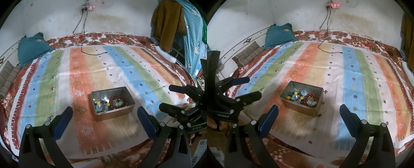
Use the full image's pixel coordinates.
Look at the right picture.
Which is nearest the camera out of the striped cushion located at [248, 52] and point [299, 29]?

Should be the striped cushion located at [248, 52].

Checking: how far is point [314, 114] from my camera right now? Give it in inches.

Approximately 10.0 in.

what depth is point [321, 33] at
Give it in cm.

87.6 cm or so.

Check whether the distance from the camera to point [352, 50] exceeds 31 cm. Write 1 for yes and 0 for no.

1

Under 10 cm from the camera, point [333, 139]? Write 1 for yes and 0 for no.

0

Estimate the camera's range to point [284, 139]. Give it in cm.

19.7 cm, roughly.

